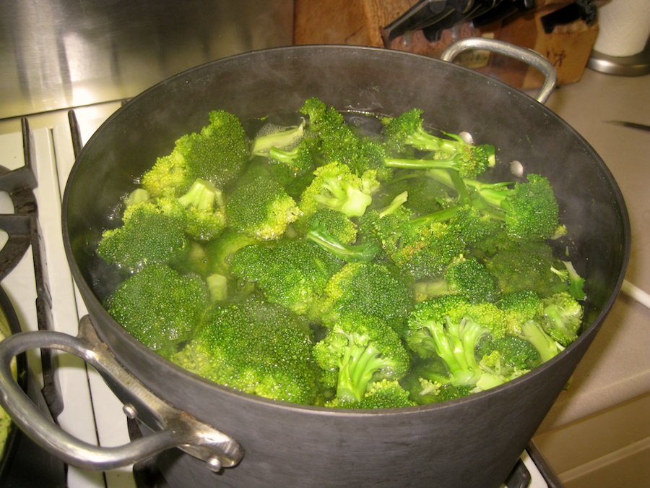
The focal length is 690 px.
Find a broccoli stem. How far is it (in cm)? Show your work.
Position in the image: (341, 248)
Edge pixels: (307, 233), (374, 257)
Span in the image = sqrt((374 - 307)^2 + (257 - 233)^2) = 71 px
Physical span ≈ 4.2 cm
Depth = focal length * physical span / span in the image = 690 * 4.2 / 71 = 40.8 cm
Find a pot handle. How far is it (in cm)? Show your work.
Position in the image: (512, 53)
Edge pixels: (456, 41), (557, 77)
Span in the image = sqrt((557 - 456)^2 + (77 - 41)^2) = 107 px
Physical span ≈ 6.8 cm
Depth = focal length * physical span / span in the image = 690 * 6.8 / 107 = 43.9 cm
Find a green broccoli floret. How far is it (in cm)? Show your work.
Position in the image: (255, 351)
Edge pixels: (196, 335), (317, 370)
Span in the image = sqrt((317 - 196)^2 + (370 - 335)^2) = 126 px
Physical span ≈ 6.4 cm
Depth = focal length * physical span / span in the image = 690 * 6.4 / 126 = 35.0 cm
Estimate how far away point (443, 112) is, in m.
0.497
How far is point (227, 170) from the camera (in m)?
0.451
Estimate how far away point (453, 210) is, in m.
0.433
